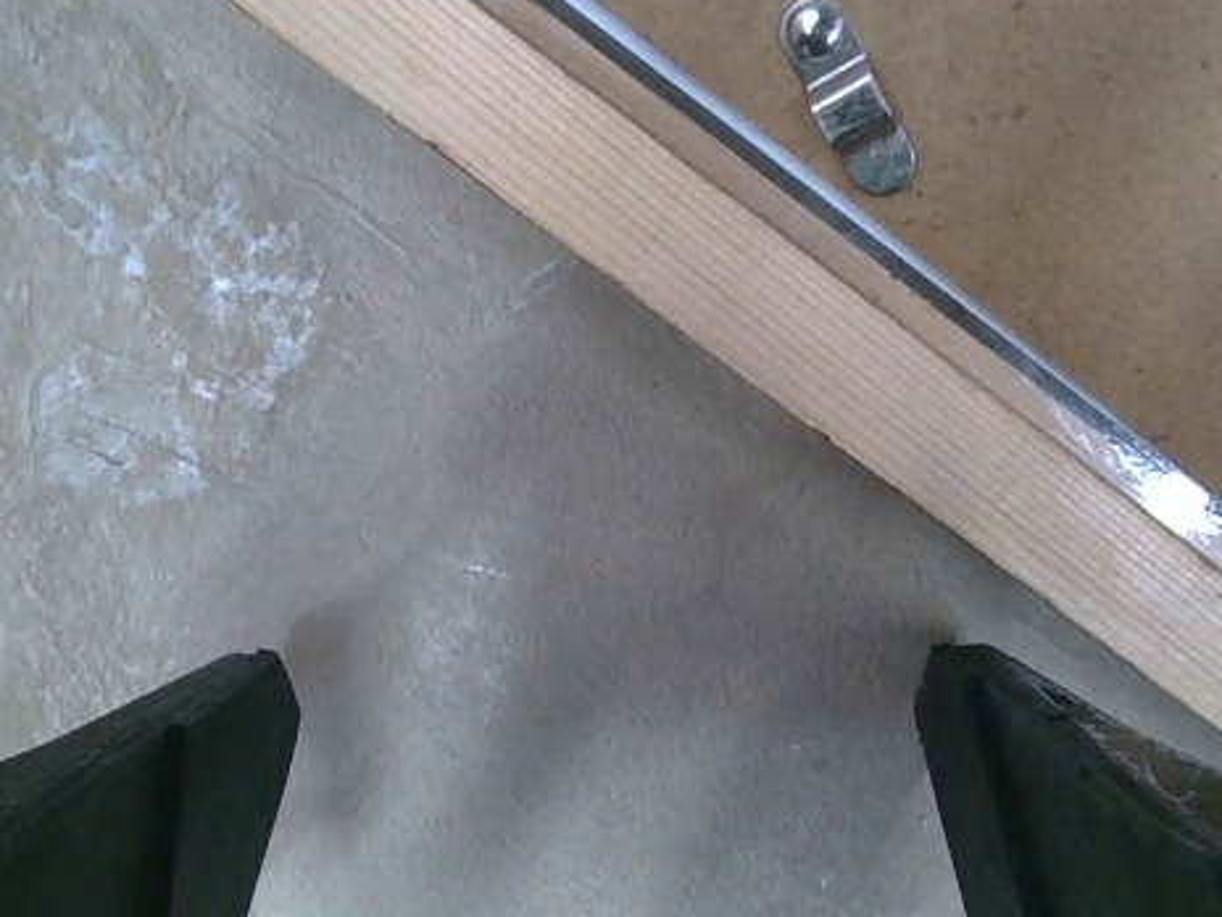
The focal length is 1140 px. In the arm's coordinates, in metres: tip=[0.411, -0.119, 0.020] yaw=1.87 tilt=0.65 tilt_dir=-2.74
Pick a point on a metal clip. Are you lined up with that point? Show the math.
Metal clip: at (851, 106)
Where the gripper would land if it went straight down: (615, 663)
Gap right in the image ≈ 0.029 m
Gap up in the image ≈ 0.071 m
Image right, in the arm's axes = (cos(yaw), sin(yaw)) = (cos(1.87), sin(1.87)) = (-0.295, 0.956)
Image up, in the arm's axes = (-sin(yaw), cos(yaw)) = (-0.956, -0.295)
Move = gap right × image right + gap up × image up = 0.029 × (-0.295, 0.956) + 0.071 × (-0.956, -0.295) = (-0.076, 0.007) m
Goal = tip + move = (0.411, -0.119) + (-0.076, 0.007) = (0.335, -0.112) m
Length of the move = √((-0.076)² + 0.007²) = 0.076 m
Lined up (within 0.02 m)? 0.076 ≥ 0.02, so no
